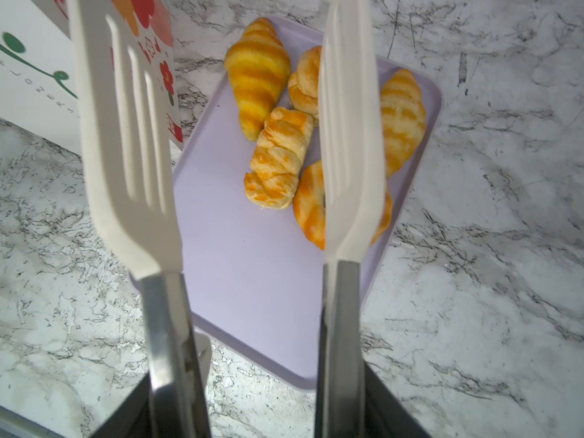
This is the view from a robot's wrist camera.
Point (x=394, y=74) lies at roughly 31.0 centimeters from the camera.
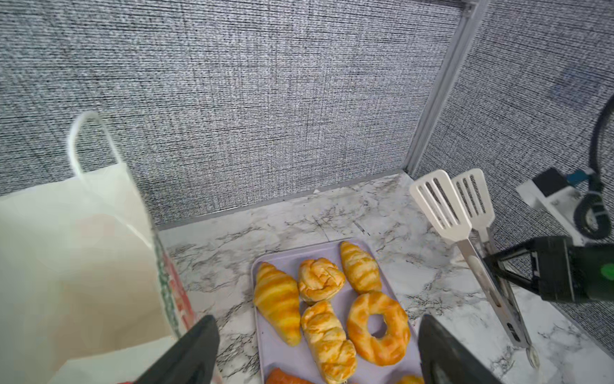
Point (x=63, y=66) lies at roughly 36.4 centimeters from the camera.
